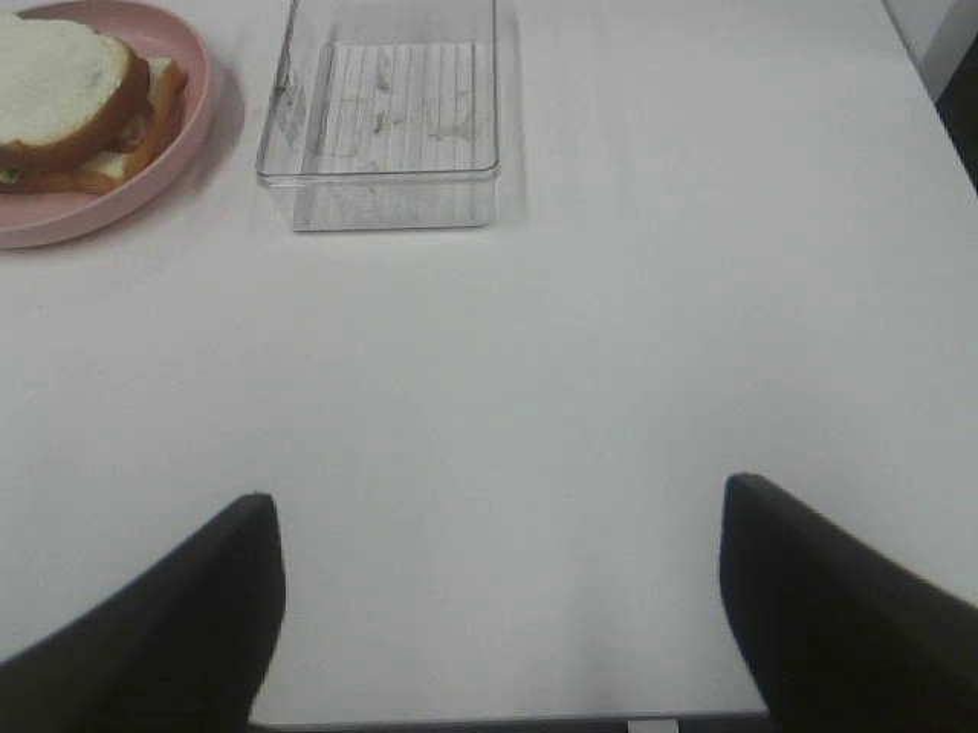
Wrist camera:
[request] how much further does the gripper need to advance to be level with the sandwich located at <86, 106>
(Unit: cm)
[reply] 36 centimetres
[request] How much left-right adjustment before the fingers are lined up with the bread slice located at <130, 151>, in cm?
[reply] 21 centimetres left
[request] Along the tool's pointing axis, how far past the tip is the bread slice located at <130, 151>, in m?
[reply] 0.37 metres
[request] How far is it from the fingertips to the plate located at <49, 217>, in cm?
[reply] 44 centimetres
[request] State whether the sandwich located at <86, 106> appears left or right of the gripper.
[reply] left
